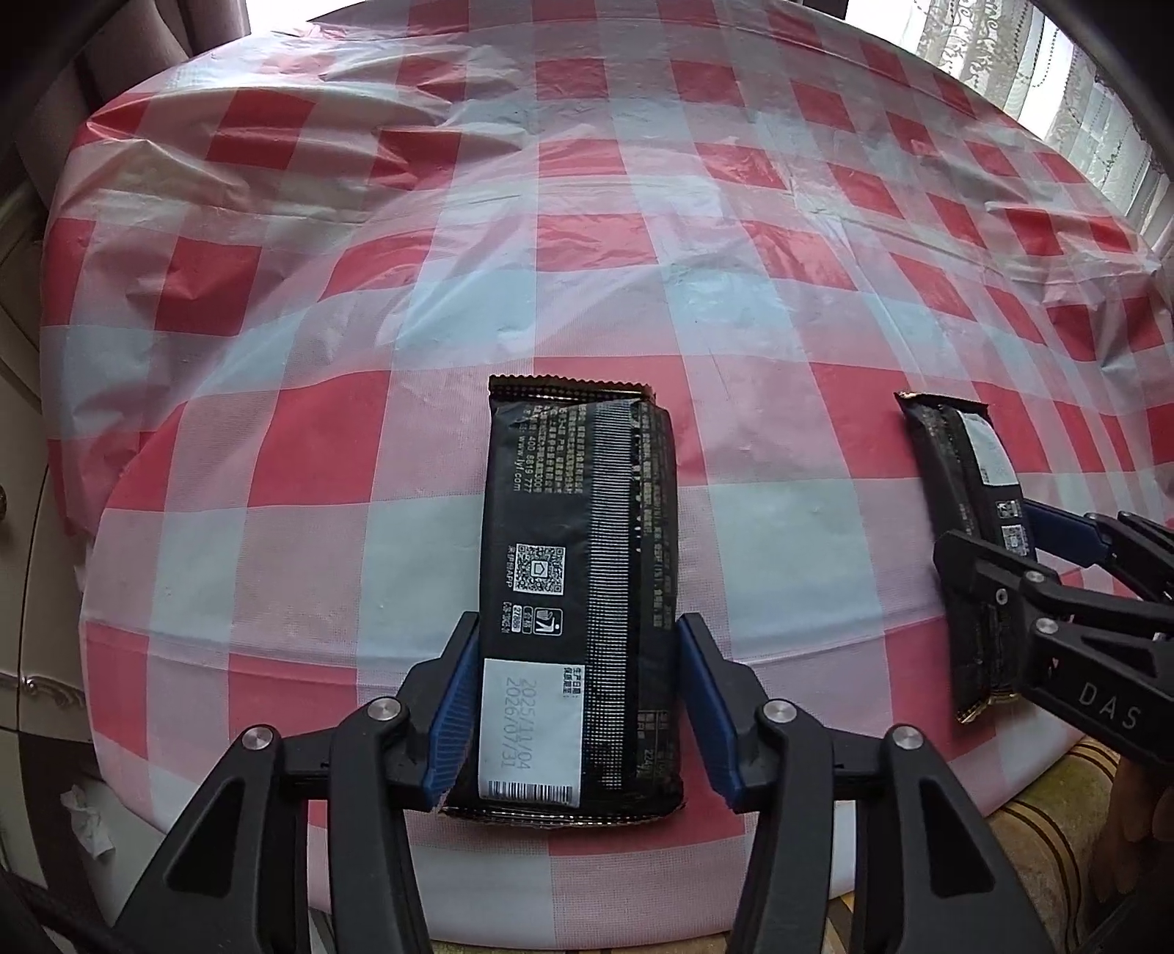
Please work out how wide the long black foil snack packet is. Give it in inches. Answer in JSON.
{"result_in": 2.0}
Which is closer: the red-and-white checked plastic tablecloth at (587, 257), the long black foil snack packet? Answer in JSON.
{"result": "long black foil snack packet"}
